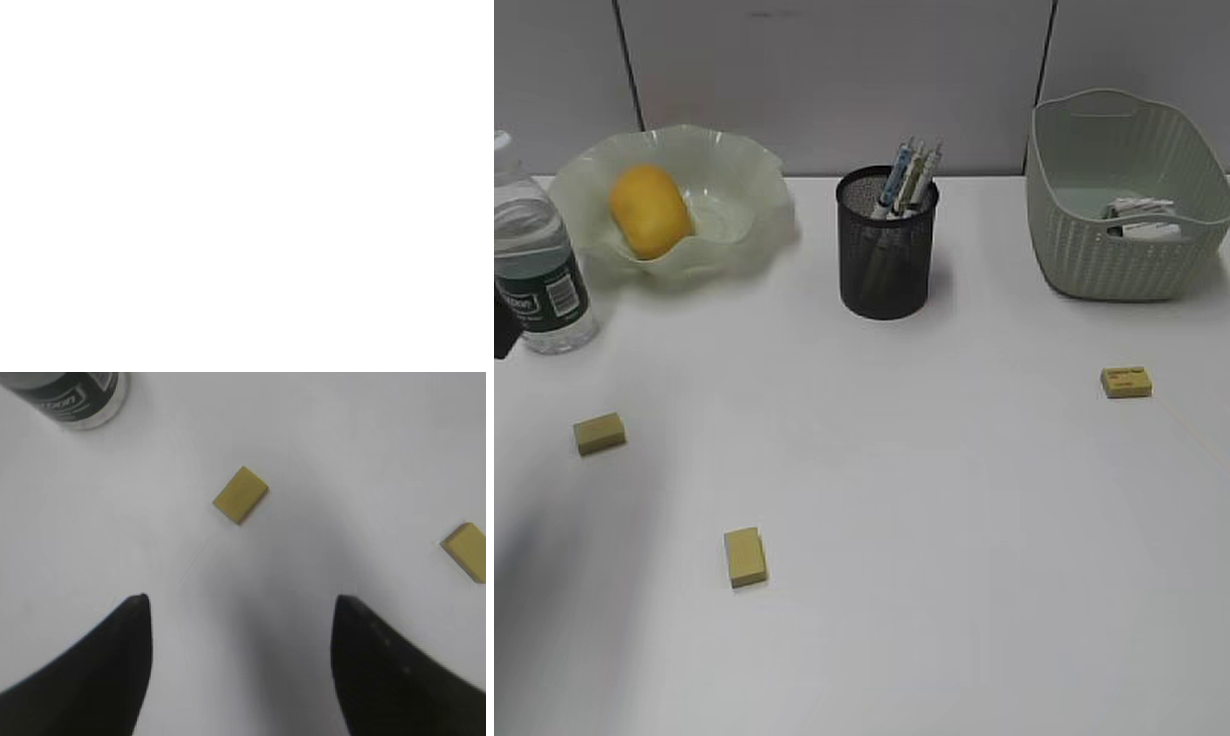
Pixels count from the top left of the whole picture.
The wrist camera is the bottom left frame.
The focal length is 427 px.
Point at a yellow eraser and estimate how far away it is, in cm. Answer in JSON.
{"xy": [240, 494], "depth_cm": 26.8}
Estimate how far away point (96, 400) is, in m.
0.248
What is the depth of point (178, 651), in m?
0.270
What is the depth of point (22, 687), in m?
0.075
